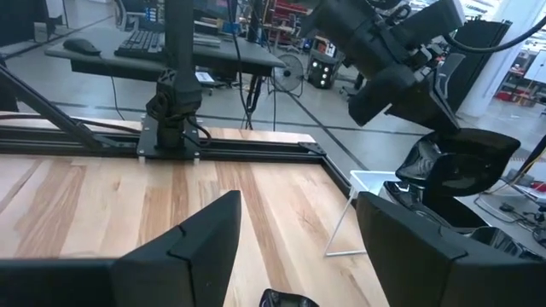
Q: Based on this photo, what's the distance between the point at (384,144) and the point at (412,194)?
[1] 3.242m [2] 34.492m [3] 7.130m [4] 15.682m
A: [1]
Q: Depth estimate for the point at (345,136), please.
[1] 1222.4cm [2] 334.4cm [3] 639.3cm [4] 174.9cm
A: [2]
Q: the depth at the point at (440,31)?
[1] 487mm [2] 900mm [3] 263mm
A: [3]
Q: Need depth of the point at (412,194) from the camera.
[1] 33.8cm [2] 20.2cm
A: [1]
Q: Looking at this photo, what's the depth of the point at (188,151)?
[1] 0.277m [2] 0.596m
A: [2]
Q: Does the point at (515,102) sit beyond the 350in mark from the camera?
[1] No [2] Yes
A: [1]
